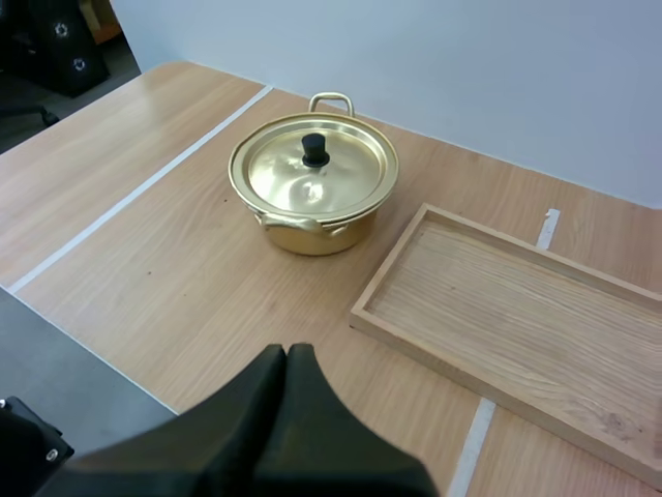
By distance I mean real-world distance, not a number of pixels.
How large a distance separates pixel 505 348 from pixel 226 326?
249mm

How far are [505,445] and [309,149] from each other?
0.982 ft

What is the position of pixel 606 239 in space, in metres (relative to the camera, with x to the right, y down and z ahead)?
(0.294, -0.013, 0.430)

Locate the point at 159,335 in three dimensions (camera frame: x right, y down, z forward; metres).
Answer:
(-0.159, 0.077, 0.366)

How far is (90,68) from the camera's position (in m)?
1.83

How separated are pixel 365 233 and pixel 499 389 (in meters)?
0.20

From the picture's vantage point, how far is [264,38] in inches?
22.95

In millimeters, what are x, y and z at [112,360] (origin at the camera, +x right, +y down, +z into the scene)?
(-195, 96, 351)

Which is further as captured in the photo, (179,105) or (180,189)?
(179,105)

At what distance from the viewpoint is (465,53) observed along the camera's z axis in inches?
17.65

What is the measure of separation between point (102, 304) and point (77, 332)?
0.03 meters

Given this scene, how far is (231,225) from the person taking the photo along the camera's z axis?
0.45 m

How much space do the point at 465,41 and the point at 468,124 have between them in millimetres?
101

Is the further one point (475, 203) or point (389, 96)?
point (389, 96)

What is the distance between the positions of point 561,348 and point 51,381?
1.16m

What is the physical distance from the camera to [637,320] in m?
0.36

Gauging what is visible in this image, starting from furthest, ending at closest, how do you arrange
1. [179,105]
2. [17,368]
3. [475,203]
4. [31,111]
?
[31,111] > [17,368] > [179,105] > [475,203]

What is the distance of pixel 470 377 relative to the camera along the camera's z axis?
1.050 feet

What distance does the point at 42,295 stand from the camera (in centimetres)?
39.6

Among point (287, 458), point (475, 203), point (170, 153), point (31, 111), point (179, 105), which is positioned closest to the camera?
point (287, 458)

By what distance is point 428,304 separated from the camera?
37.3 cm

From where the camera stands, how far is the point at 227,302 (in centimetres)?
38.8

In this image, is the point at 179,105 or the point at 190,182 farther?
the point at 179,105
